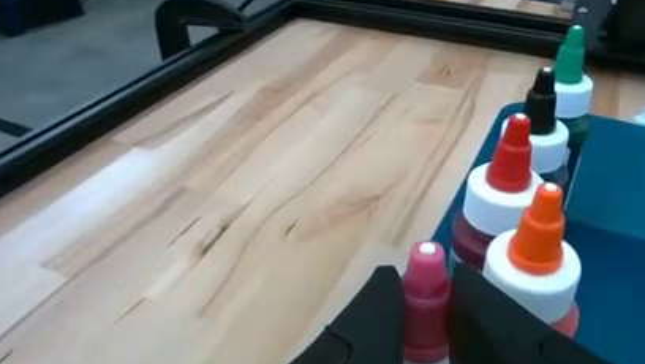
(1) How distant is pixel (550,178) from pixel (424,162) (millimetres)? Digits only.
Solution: 159
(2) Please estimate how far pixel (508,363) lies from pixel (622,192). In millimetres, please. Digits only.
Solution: 258
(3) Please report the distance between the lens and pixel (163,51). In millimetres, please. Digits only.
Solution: 570
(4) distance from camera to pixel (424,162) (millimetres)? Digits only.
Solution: 358
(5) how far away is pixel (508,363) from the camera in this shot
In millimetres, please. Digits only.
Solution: 63
